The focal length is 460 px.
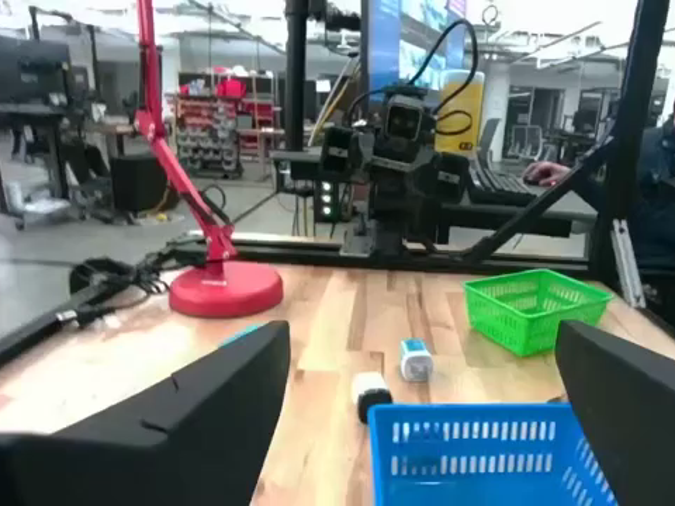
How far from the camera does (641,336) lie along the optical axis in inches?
20.94

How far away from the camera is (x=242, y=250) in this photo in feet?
2.579

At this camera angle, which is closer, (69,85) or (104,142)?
(69,85)

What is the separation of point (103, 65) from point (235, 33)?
4.403ft

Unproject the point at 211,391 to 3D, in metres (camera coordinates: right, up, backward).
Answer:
(-0.019, -0.021, -0.072)

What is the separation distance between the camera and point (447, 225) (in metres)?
1.066

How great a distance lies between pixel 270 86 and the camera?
4501 millimetres

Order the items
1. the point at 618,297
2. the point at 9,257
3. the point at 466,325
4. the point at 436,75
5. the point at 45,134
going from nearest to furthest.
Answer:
the point at 466,325 → the point at 618,297 → the point at 436,75 → the point at 9,257 → the point at 45,134

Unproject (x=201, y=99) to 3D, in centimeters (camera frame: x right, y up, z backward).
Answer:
(-131.0, 150.3, -460.5)

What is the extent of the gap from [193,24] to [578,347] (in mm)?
5054

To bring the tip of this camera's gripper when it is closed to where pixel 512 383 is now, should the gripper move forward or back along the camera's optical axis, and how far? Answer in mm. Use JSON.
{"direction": "forward", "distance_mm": 327}

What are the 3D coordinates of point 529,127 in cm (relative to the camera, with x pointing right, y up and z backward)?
(174.9, 114.8, -398.9)

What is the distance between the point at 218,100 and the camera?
15.047ft

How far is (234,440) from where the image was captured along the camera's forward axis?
0.258 feet

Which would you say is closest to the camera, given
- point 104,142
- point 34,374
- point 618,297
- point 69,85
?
point 34,374

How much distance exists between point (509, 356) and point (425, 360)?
120mm

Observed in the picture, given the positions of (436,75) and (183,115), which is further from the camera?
(183,115)

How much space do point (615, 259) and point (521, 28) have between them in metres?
3.707

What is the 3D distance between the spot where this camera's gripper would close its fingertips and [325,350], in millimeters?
400

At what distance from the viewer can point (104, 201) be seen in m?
4.409

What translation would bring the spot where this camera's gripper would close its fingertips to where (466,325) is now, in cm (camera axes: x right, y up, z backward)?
(14.1, -7.1, -45.4)

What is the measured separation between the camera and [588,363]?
0.088m

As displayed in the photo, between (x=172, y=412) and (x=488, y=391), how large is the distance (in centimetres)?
40.9

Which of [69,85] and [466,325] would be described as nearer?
[466,325]

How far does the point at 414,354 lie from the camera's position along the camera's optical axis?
0.432 meters

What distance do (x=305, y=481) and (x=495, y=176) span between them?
1.096 m

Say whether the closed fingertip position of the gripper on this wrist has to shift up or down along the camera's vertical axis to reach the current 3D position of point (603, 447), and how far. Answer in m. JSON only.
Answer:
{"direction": "down", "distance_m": 0.018}
